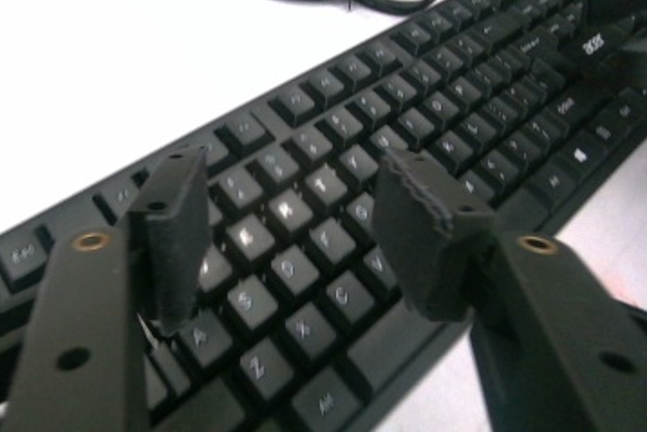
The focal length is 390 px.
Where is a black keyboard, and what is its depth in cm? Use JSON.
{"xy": [304, 347], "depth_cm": 12.6}
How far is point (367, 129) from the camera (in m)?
0.175
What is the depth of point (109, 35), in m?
0.214
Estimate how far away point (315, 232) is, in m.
0.145
